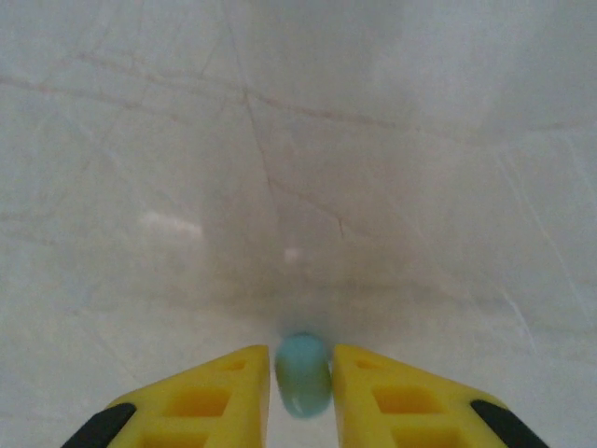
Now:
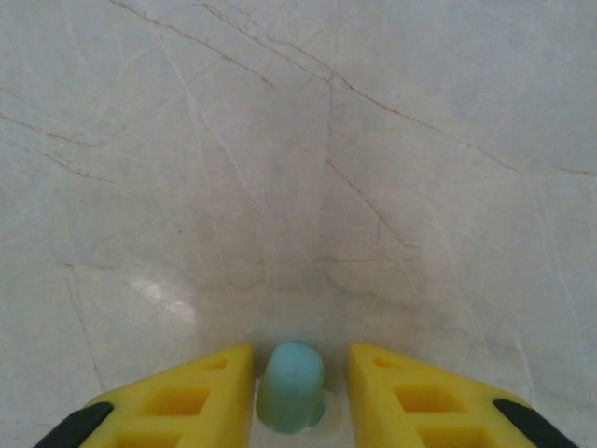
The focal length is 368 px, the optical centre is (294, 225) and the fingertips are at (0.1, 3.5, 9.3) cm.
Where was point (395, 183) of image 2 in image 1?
[345, 183]
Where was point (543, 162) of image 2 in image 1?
[506, 128]
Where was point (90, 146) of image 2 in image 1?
[42, 218]
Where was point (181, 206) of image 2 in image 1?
[147, 249]
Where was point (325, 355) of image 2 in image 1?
[325, 339]
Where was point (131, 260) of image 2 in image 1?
[125, 299]
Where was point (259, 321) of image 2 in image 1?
[255, 323]
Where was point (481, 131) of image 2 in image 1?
[427, 112]
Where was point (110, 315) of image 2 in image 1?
[129, 340]
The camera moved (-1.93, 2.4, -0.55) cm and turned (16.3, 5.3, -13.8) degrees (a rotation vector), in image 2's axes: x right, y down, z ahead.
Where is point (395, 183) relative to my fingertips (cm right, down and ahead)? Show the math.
Same point in image 1: (345, 183)
Lens distortion: small
Without the rotation = (345, 183) rotated by (-16.3, -5.3, 13.8) degrees = (307, 297)
Disparity in y = 297 - 183 = 114 px
Pixels from centre = 297 - 225 = 72 px
Depth = (focal length × move down - pixels from centre × move ahead) / disparity = (368 × 2.4 - 72 × (-0.55)) / 114 = (883.2 - (-39.6)) / 114 = 922.8 / 114 = 8.1 cm
Right of the camera = (x - centre x) × depth / focal length = (395 - 294) × 8.1 / 368 = 2.2 cm
Down from the camera = (y - centre y) × depth / focal length = (183 - 225) × 8.1 / 368 = -0.9 cm
From the fingertips = (right, down, depth) - fingertips = (2.2, -0.9, 8.1) - (0.1, 3.5, 9.3) = (2.1, -4.4, -1.2) cm
Between the fingers? no
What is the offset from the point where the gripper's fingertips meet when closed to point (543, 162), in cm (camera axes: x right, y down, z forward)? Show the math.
Same point in image 1: (506, 128)
Lens distortion: small
Without the rotation = (506, 128) rotated by (-16.3, -5.3, 13.8) degrees = (464, 282)
Disparity in y = 282 - 162 = 120 px
Pixels from centre = 282 - 225 = 57 px
Depth = (focal length × move down - pixels from centre × move ahead) / disparity = (368 × 2.4 - 57 × (-0.55)) / 120 = (883.2 - (-31.35)) / 120 = 914.55 / 120 = 7.6 cm
Right of the camera = (x - centre x) × depth / focal length = (543 - 294) × 7.6 / 368 = 5.1 cm
Down from the camera = (y - centre y) × depth / focal length = (162 - 225) × 7.6 / 368 = -1.3 cm
From the fingertips = (right, down, depth) - fingertips = (5.1, -1.3, 7.6) - (0.1, 3.5, 9.3) = (5.0, -4.8, -1.7) cm
Between the fingers? no
